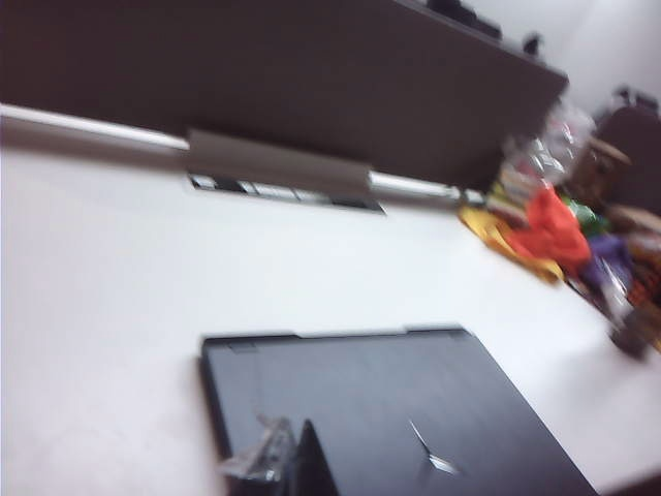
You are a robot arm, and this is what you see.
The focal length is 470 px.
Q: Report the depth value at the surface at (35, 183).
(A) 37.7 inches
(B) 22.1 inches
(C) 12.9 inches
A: (B)
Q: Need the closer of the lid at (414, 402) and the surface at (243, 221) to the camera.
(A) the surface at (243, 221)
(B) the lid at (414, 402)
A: (B)
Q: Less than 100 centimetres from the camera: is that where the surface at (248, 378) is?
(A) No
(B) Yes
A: (B)
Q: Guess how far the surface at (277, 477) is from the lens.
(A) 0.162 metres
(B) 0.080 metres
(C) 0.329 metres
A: (B)
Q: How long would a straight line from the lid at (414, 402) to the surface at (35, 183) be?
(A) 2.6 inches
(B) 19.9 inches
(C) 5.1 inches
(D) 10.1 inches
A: (B)
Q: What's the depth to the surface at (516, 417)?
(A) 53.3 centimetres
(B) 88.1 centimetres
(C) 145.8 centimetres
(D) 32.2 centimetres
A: (A)
